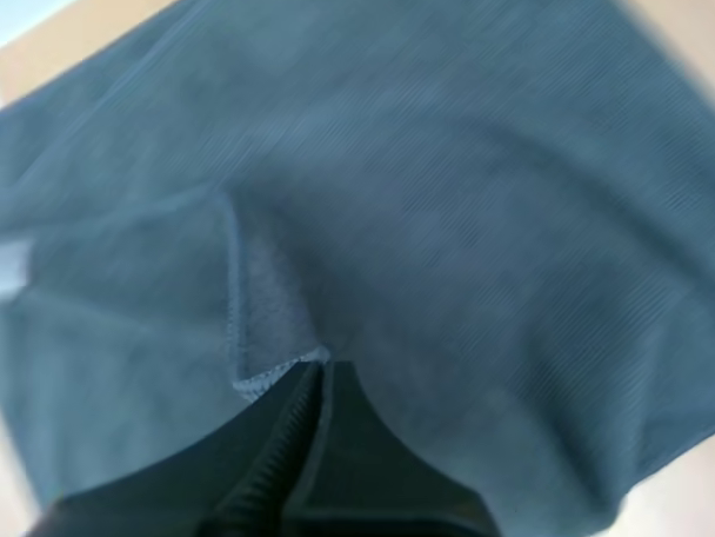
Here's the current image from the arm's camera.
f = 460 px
Query: For this image, is the camera closer to pixel column 454, row 330 or not, when compared with pixel column 34, row 125?
Result: Yes.
Query: depth of the towel located at column 459, row 197
Result: Approximately 22.1 centimeters.
Query: For this image, is pixel column 485, row 379 less than 34 centimeters away from the camera?
Result: Yes.
Query: Estimate depth: pixel column 425, row 368.
Result: Approximately 21.7 centimeters.
